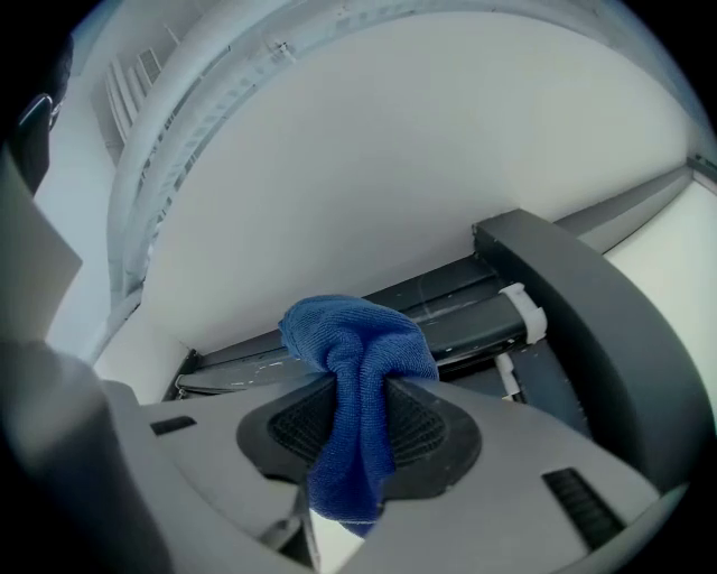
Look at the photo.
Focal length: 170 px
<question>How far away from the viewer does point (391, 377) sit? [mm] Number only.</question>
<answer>96</answer>
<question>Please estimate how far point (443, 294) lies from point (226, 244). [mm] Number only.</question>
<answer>310</answer>
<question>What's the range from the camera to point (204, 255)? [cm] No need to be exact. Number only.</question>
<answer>22</answer>
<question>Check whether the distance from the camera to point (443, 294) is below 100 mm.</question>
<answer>No</answer>
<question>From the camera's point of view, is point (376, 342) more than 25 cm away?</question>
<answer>No</answer>
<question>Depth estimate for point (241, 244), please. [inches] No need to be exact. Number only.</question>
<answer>8</answer>
